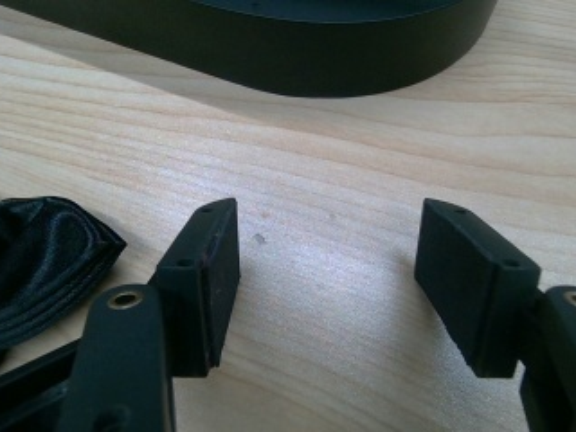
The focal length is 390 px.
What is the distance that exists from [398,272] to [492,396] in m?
0.037

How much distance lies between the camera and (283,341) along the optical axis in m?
0.101

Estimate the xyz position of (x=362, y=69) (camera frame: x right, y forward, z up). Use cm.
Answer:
(2.5, 13.1, 4.9)

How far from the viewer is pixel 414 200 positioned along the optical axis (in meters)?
0.121

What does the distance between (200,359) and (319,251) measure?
52 mm

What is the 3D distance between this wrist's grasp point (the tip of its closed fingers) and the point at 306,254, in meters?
0.007

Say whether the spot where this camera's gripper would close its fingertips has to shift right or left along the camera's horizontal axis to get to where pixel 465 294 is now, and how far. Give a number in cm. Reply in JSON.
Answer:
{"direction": "right", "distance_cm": 2.3}

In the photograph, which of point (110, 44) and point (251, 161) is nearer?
point (251, 161)

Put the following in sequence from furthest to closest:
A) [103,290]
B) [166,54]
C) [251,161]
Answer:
[166,54]
[251,161]
[103,290]

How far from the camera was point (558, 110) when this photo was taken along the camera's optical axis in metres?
0.139

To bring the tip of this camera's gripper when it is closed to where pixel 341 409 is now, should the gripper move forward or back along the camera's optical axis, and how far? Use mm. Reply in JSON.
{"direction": "back", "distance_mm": 19}

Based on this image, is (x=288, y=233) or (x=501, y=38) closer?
(x=288, y=233)

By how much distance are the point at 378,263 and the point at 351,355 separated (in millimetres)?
27

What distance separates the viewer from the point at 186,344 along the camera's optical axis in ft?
0.230

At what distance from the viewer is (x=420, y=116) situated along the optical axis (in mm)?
138

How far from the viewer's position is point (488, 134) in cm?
13.4

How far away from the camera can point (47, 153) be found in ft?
0.436

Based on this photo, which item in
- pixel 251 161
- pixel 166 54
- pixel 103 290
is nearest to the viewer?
pixel 103 290

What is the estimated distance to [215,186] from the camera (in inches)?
4.93

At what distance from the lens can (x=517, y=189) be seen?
122 millimetres

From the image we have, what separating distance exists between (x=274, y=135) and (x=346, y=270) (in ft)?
0.177

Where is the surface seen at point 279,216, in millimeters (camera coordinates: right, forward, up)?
(-2, 119, 0)

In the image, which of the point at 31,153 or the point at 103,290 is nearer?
the point at 103,290

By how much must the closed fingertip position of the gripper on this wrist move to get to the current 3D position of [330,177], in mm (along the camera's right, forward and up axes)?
(2, 14, 19)

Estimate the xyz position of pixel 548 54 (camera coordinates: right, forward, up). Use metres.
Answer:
(0.104, 0.153, 0.065)

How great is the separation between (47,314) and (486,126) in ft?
0.485

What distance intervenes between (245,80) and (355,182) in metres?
0.056
